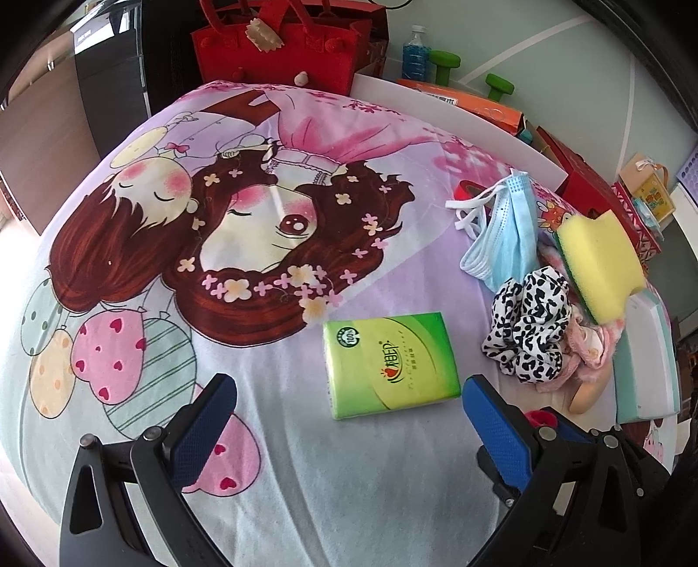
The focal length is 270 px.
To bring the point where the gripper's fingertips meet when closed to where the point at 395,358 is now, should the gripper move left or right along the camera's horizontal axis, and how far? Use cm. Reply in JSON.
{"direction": "right", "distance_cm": 2.3}

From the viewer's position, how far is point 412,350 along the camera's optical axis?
125 mm

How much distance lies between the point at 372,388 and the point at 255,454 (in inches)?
2.63

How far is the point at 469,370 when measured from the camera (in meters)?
0.150

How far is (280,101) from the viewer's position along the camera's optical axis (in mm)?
265

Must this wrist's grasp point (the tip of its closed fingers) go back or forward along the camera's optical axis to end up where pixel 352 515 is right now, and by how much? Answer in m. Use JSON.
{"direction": "back", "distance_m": 0.028}

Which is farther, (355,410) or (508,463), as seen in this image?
(355,410)

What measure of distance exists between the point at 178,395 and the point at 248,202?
0.453 ft

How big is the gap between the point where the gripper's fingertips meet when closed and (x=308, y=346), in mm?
25

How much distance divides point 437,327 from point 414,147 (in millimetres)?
234

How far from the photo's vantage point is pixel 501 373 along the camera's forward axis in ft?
0.502

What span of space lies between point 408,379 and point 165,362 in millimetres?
129

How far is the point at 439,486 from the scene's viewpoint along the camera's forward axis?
114 mm

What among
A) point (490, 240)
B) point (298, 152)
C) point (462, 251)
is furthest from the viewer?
point (298, 152)

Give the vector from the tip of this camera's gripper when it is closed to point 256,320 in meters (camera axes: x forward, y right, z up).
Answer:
(0.010, -0.050, 0.023)

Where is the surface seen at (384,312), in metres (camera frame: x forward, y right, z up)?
(0.157, 0.022, -0.008)

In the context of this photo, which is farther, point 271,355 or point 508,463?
point 271,355

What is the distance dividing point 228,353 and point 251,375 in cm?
1.8

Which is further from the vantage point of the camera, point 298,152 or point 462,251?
point 298,152

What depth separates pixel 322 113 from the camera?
0.269 meters

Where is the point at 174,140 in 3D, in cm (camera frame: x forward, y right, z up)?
(17.8, -16.1, 14.9)

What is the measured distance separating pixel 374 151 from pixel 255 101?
0.171m

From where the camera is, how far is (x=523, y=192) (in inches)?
5.73

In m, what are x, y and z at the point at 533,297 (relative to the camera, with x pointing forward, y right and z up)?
(0.134, 0.112, 0.001)

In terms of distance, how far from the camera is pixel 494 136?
12.66 inches

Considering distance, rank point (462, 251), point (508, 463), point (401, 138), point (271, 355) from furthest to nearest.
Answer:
point (401, 138) > point (462, 251) > point (271, 355) > point (508, 463)

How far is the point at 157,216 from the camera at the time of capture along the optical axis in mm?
153
